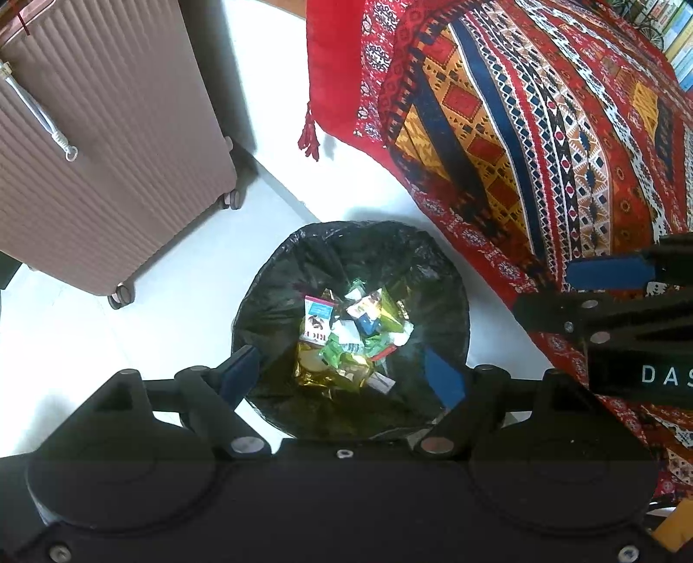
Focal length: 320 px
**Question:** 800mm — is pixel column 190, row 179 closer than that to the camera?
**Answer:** yes

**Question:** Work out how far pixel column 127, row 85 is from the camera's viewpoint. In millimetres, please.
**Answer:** 335

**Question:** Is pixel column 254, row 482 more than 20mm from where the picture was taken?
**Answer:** yes

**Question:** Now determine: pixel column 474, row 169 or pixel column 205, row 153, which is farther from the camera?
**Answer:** pixel column 205, row 153

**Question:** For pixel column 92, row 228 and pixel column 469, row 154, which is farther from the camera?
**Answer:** pixel column 92, row 228

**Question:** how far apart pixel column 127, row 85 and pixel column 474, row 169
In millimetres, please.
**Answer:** 476

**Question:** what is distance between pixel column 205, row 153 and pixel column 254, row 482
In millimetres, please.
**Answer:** 683

